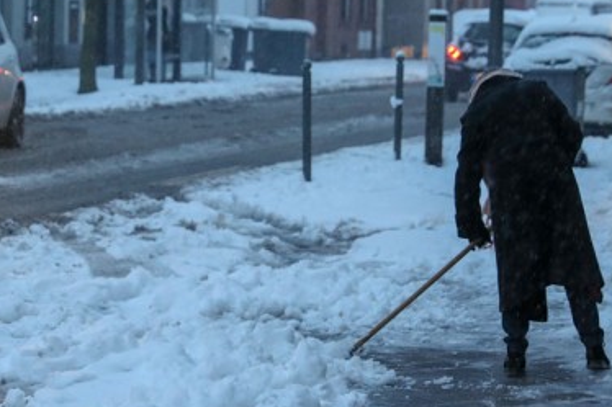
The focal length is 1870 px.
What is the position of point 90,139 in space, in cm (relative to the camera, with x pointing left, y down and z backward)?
(249, -74, -2152)

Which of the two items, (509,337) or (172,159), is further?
(172,159)

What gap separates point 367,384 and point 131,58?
116ft

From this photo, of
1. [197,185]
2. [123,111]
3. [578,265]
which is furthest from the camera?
[123,111]

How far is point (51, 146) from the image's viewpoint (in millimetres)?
20401

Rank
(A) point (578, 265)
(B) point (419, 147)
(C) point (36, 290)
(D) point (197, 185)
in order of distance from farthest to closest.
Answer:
1. (B) point (419, 147)
2. (D) point (197, 185)
3. (C) point (36, 290)
4. (A) point (578, 265)

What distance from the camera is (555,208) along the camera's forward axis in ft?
28.1

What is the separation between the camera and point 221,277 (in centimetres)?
1053

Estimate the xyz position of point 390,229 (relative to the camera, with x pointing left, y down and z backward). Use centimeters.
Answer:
(-63, 19, -1389)

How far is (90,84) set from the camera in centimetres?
3184

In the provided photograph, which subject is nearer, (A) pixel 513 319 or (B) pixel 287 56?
(A) pixel 513 319

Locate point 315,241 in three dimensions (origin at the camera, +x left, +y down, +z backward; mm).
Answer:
(-64, 267, -13272)

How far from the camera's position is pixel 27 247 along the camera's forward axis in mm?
11760

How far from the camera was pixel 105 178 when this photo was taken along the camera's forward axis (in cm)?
1688

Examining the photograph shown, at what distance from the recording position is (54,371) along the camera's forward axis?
320 inches

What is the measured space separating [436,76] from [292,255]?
5.85m

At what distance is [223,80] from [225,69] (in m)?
4.84

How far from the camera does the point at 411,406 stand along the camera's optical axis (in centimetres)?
793

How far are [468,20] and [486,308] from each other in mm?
21137

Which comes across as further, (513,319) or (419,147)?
(419,147)

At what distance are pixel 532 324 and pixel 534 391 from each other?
1.86 meters

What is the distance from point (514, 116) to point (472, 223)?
0.52m

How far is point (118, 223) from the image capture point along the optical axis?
13.6 metres
